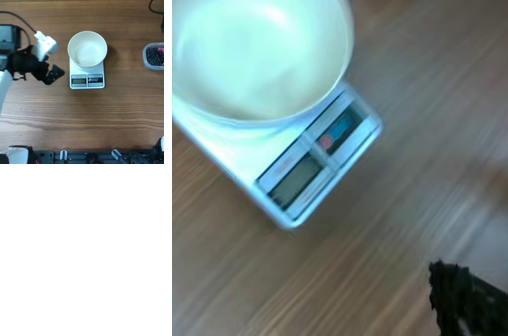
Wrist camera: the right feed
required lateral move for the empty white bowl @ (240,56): Left.
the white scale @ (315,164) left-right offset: 0.019 metres right.
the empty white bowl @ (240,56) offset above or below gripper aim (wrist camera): 0.042 metres up.
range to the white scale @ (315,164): 0.305 metres.
